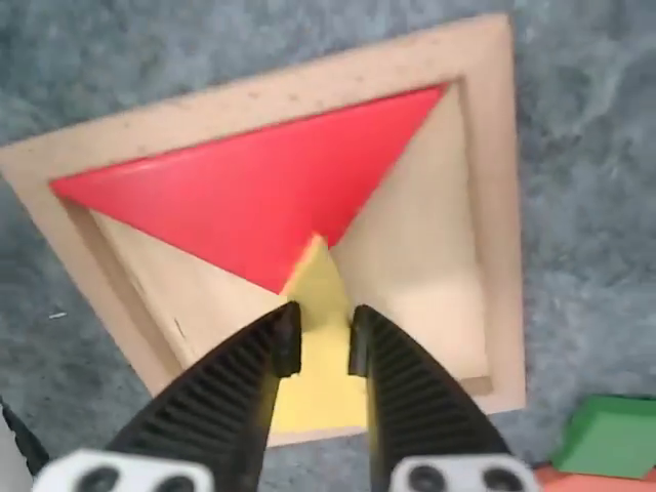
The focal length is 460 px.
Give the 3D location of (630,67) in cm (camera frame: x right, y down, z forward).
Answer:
(7.4, -4.2, 11.2)

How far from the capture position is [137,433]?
81 mm

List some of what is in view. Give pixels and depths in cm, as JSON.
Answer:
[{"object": "yellow triangle", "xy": [321, 288], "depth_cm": 13.5}, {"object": "red triangle", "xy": [256, 185], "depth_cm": 12.3}]

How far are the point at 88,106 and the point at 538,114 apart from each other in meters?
0.12

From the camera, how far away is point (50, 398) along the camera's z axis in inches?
6.94

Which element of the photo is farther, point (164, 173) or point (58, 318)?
point (58, 318)

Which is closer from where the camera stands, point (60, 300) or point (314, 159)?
point (314, 159)

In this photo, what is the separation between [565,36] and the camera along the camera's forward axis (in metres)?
0.11

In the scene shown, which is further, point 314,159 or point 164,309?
point 164,309

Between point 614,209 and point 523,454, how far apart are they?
11.6 centimetres

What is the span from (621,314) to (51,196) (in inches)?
6.96

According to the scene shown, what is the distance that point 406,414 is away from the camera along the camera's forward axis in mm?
89

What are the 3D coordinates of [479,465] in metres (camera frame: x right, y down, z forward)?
(0.025, 0.037, 0.076)

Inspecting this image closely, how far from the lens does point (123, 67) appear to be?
11.6 cm

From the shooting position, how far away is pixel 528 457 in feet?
0.65

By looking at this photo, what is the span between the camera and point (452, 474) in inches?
2.92

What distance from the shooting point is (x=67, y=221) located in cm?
12.8

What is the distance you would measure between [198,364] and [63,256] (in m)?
0.06
